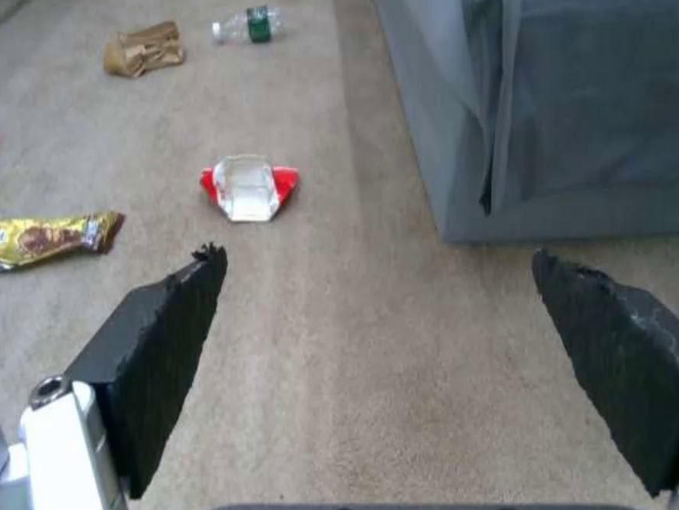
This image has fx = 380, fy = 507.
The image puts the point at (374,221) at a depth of six hundred millimetres.
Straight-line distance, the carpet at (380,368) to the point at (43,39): one thousand one hundred fifty-six millimetres.
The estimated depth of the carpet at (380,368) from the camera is four hundred fifty-two millimetres.
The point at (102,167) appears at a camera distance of six hundred ninety-nine millimetres.
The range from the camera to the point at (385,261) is five hundred fifty-two millimetres.
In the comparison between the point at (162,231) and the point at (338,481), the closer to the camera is the point at (338,481).
